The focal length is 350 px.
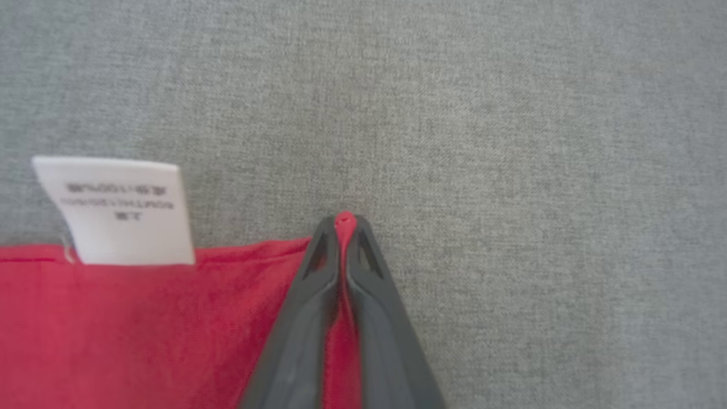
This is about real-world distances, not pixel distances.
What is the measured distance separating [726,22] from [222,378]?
0.24m

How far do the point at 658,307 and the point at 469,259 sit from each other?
67 millimetres

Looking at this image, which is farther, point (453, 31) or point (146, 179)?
point (453, 31)

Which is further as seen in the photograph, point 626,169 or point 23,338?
point 626,169

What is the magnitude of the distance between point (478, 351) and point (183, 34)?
0.13 meters

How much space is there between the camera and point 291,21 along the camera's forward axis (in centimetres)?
11.2

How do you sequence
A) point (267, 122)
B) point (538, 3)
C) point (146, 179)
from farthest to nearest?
point (538, 3)
point (267, 122)
point (146, 179)

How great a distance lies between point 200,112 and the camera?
10.1cm

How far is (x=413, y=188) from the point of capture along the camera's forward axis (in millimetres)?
105

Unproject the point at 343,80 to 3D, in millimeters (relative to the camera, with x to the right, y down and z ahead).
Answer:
(-6, -39, 109)

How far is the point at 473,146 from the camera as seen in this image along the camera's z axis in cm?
11.0

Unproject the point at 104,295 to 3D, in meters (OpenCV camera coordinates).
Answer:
(-0.069, 0.024, 0.087)

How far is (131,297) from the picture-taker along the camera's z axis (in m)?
0.09

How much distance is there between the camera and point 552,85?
0.12 meters

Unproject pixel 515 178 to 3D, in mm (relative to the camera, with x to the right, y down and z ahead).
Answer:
(48, -8, 110)

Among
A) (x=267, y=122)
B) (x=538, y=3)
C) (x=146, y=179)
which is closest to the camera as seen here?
(x=146, y=179)

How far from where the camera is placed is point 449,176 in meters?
0.11

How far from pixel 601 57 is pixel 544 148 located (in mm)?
47

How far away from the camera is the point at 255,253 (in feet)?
0.31

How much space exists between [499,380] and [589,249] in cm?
5.1

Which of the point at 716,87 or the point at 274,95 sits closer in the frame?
the point at 274,95

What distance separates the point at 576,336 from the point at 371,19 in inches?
4.74

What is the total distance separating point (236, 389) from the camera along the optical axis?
8.7cm
